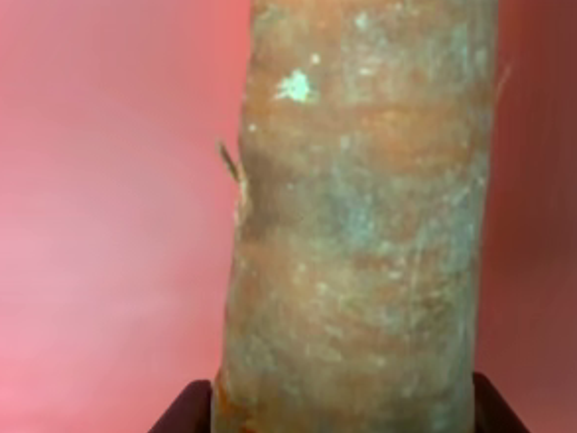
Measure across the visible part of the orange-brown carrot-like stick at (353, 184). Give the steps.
Physical size ~ 2.9 cm
Endpoints: (243, 178), (483, 192)
Size in the image = sqrt((483 - 243)**2 + (192 - 178)**2) = 240 px
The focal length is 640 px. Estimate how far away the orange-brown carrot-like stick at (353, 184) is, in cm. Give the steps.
Distance from the camera = focal length * physical size / size in the image = 640 * 2.9 / 240 = 7.7 cm
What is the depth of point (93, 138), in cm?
11.4
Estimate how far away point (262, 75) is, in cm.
7.5
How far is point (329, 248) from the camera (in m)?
0.07
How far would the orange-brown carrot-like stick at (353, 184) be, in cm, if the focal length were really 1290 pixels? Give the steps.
Distance from the camera = focal length * physical size / size in the image = 1290 * 2.9 / 240 = 15.6 cm
